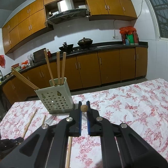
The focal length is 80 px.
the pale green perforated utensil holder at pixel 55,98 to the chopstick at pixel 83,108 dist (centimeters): 23
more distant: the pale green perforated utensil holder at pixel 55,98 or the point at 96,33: point at 96,33
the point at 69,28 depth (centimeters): 154
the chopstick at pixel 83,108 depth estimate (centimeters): 9
